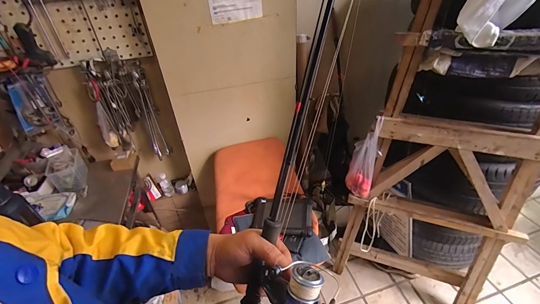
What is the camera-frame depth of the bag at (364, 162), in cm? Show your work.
Opposite edges: (378, 115), (355, 196)
Physical size across the view ≈ 36.5 cm
Apparent size = √((378 - 355)² + (196 - 115)²) = 84 px
Focal length ≈ 260 px
Depth = focal length · physical size / apparent size = 260 · 36.5 / 84 = 113.0 cm
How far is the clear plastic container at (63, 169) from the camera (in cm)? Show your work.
Opposite edges: (66, 145), (66, 191)
Physical size across the view ≈ 19.2 cm
Apparent size = 191 - 145 = 46 px
Depth = focal length · physical size / apparent size = 260 · 19.2 / 46 = 108.5 cm
